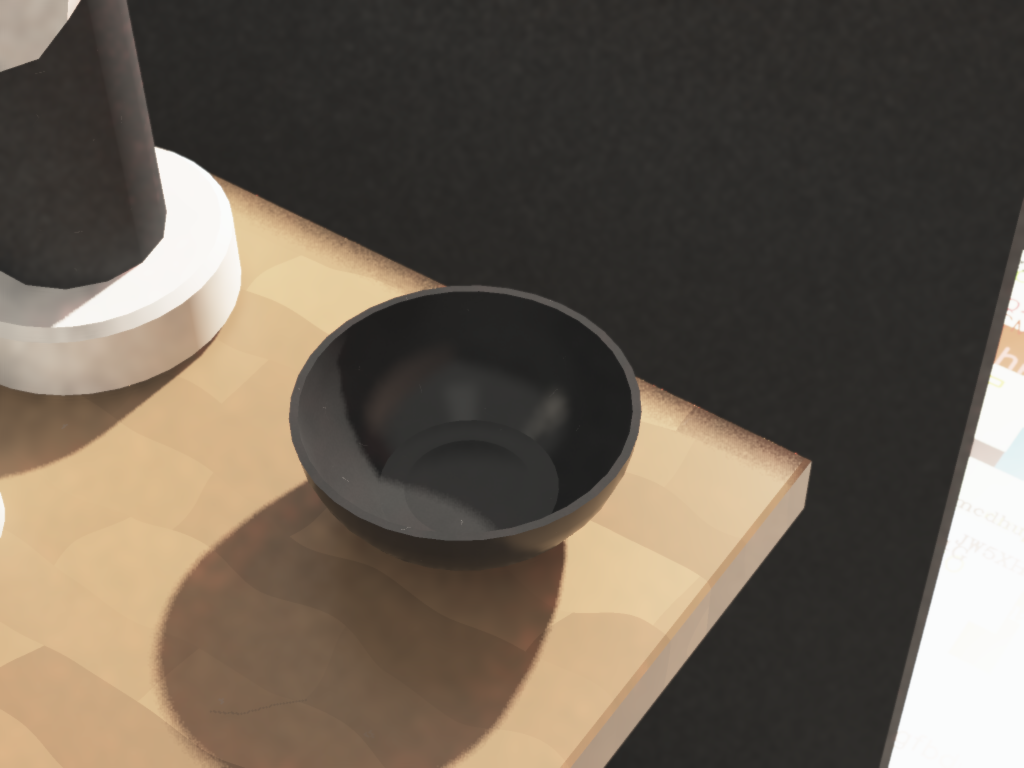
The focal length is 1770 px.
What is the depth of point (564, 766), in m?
0.551
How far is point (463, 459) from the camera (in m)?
0.635
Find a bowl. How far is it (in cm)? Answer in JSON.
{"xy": [465, 425], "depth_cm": 64.6}
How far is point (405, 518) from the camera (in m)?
0.616
